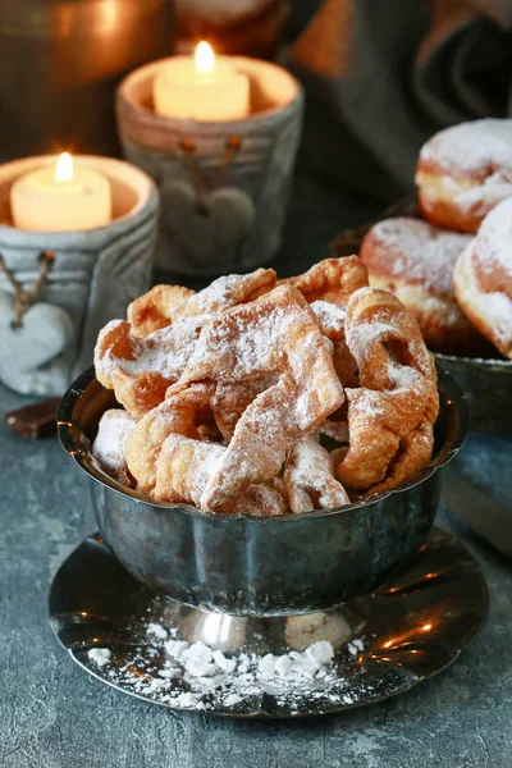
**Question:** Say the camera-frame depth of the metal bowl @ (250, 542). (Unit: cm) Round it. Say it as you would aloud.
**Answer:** fifty-nine centimetres

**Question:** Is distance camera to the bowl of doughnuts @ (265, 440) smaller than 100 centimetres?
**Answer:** yes

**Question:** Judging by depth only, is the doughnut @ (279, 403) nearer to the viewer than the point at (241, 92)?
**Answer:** yes

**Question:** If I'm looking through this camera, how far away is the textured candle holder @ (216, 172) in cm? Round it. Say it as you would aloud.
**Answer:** eighty-eight centimetres

